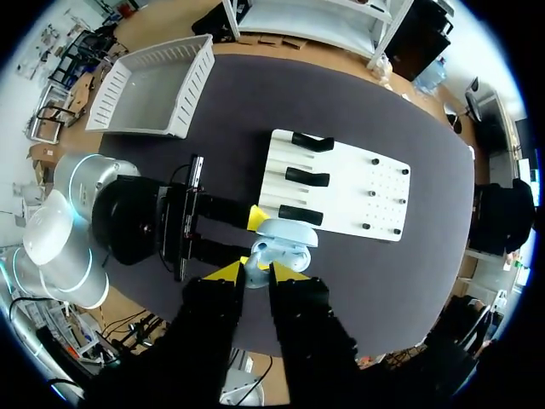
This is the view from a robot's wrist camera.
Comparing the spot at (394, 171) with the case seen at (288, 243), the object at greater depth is the spot at (394, 171).
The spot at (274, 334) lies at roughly 31 centimetres from the camera.
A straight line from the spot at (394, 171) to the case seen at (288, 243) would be 29 centimetres long.
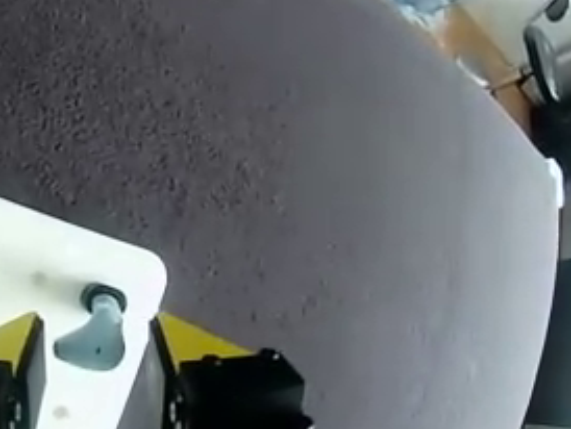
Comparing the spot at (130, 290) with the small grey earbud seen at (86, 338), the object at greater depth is the spot at (130, 290).
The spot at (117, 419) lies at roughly 13 centimetres from the camera.
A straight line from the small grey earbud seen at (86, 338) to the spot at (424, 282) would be 18 centimetres long.
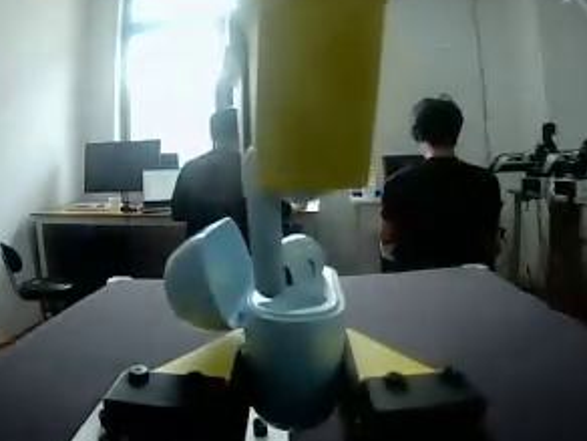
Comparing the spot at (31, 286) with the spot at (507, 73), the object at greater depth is the spot at (507, 73).
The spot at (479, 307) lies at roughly 53 centimetres from the camera.
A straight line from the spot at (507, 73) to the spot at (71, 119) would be 324 centimetres long.
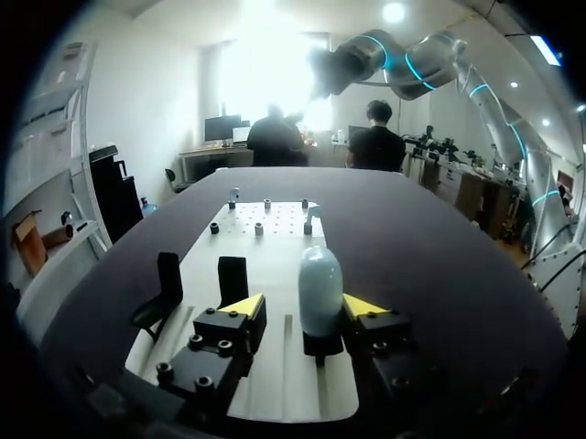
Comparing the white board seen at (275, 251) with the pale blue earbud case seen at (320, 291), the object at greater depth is the white board.
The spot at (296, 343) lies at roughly 11 centimetres from the camera.
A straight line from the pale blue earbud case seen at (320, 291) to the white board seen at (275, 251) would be 12 centimetres long.
